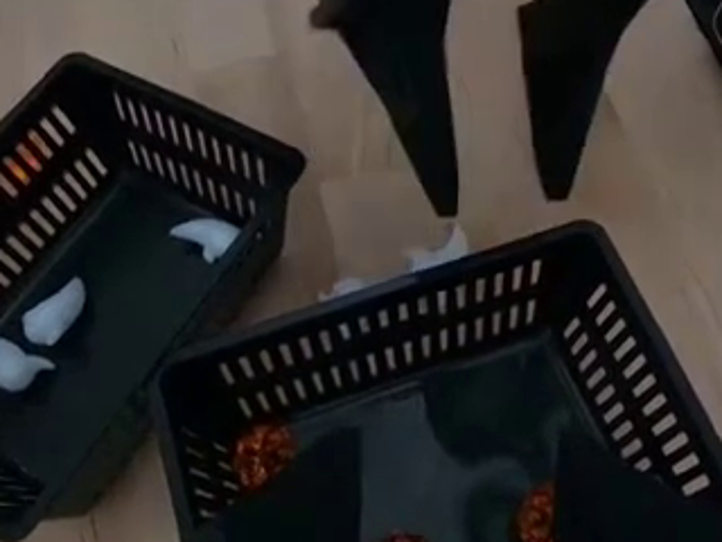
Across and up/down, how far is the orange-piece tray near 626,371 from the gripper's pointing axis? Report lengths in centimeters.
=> 6.7 cm right and 3.6 cm down.
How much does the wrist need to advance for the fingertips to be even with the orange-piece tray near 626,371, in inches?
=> 5.1 in.
